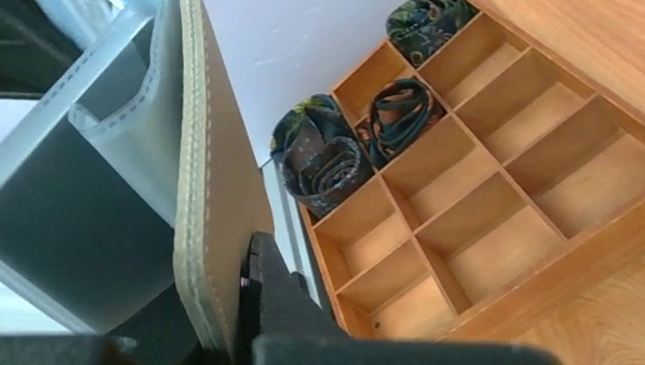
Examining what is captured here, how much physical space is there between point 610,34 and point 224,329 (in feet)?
1.606

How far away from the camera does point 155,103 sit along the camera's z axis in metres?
0.109

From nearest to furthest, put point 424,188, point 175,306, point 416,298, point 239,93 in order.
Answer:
point 175,306
point 416,298
point 424,188
point 239,93

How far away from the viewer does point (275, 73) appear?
656 mm

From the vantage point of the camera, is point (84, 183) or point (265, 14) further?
point (265, 14)

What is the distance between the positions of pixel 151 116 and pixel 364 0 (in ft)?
1.800

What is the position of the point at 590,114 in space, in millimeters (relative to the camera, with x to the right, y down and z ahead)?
(187, -48, 398)

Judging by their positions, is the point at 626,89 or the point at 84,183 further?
the point at 626,89

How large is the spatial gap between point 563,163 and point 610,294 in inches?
4.05

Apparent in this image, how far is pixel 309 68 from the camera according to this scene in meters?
0.659

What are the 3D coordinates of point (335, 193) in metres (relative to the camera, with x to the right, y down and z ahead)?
(0.011, 0.010, 0.502)

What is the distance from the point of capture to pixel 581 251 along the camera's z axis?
13.73 inches

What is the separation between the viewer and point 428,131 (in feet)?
1.578

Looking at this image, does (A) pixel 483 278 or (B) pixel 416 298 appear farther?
(B) pixel 416 298

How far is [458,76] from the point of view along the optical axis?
1.812 ft

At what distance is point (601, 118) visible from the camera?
1.320ft

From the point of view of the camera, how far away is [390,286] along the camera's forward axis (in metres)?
0.462

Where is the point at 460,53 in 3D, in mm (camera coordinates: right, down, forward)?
(133, -126, 537)

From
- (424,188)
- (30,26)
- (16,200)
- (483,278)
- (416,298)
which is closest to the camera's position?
(16,200)

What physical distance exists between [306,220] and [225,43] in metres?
0.238

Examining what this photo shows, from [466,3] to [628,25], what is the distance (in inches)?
5.63

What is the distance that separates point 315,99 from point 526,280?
329 mm

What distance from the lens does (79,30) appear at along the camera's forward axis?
0.150 m
